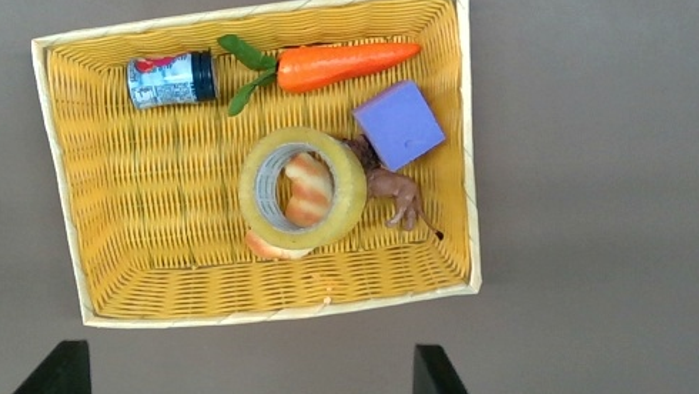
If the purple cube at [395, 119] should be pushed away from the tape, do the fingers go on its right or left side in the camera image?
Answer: left
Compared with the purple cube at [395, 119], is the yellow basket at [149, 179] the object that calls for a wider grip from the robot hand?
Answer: yes
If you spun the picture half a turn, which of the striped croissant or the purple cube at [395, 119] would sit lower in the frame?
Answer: the purple cube
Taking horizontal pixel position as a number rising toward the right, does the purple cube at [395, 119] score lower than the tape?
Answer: no
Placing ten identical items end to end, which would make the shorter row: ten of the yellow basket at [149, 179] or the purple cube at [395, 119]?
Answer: the purple cube
